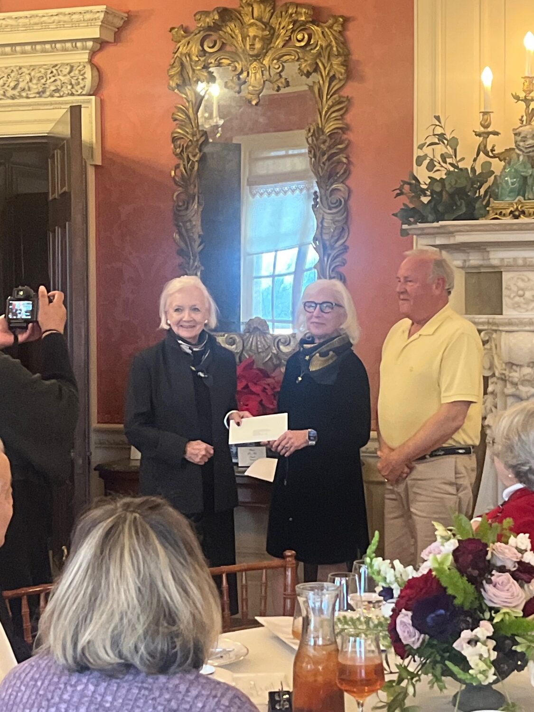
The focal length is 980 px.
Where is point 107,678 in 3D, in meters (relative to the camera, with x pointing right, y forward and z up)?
(-0.21, 1.28, -0.42)

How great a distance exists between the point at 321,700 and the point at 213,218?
349cm

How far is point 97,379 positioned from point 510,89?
2458mm

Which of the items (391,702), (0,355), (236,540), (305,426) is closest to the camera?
(391,702)

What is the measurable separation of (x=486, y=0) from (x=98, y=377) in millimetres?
2601

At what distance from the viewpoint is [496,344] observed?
414 cm

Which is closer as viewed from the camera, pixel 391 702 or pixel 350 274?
pixel 391 702

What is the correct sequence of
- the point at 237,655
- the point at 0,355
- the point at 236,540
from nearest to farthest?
the point at 237,655 → the point at 0,355 → the point at 236,540

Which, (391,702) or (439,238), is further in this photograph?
(439,238)

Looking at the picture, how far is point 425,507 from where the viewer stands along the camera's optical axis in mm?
3652

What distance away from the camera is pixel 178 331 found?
367 cm

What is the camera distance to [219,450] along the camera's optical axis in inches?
143

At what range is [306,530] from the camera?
3.67 metres

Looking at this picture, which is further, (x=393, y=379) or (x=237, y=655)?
(x=393, y=379)

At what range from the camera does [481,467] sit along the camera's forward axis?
4.20 m

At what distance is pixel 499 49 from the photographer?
14.0 ft

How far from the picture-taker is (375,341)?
4.60 m

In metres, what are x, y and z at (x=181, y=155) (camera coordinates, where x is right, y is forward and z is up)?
(-0.42, 4.85, 0.99)

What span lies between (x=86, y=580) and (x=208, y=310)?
8.09 feet

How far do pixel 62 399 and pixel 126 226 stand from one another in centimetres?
222

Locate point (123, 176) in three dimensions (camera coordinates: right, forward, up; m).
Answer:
(-0.73, 4.98, 0.91)

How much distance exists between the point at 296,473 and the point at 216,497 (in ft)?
1.03

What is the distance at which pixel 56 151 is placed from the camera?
4.82 m
